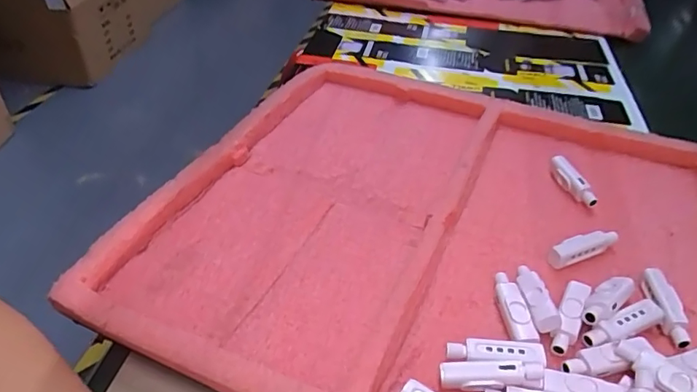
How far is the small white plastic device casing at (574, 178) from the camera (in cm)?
43.6
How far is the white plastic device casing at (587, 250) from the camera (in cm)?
38.0
